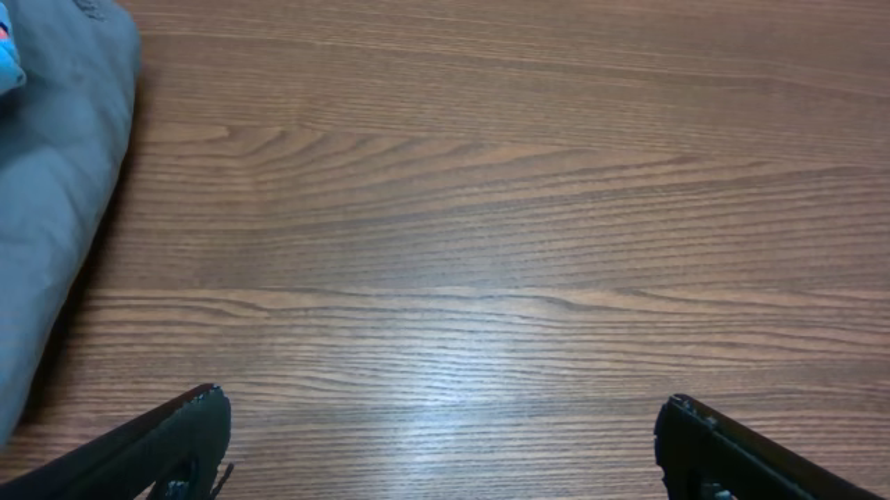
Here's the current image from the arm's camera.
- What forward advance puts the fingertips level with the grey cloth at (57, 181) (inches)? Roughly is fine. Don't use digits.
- six inches
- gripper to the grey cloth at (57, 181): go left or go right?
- left
